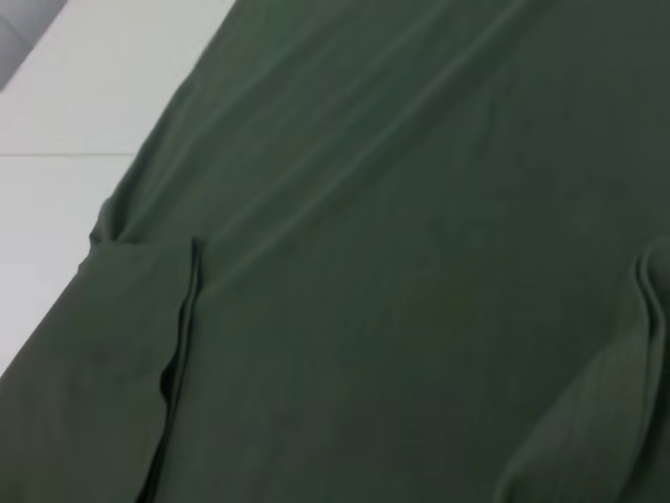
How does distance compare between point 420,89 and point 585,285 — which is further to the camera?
point 420,89

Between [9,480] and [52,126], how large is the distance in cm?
38.3

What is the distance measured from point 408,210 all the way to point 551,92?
10.6 centimetres

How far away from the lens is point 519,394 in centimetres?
27.6

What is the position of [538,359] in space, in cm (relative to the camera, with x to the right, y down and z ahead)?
(8.7, 4.7, 28.1)

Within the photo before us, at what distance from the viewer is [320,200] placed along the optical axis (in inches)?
15.96

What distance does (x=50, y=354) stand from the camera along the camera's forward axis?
1.428 ft

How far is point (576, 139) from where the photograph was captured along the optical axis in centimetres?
34.1

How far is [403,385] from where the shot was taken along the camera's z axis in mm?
303

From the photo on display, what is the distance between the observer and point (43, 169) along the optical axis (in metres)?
0.607

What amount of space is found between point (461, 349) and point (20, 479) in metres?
0.279

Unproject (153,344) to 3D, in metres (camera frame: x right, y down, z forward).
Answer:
(-0.118, 0.058, 0.400)

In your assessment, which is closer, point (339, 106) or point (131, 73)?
point (339, 106)

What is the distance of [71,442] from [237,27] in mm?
383

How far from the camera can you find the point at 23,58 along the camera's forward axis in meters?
0.828

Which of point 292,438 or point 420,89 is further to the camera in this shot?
point 420,89

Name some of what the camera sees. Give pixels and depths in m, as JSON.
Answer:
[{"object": "folded sleeve", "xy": [126, 346], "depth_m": 0.410}]

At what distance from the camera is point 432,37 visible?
44.6 centimetres
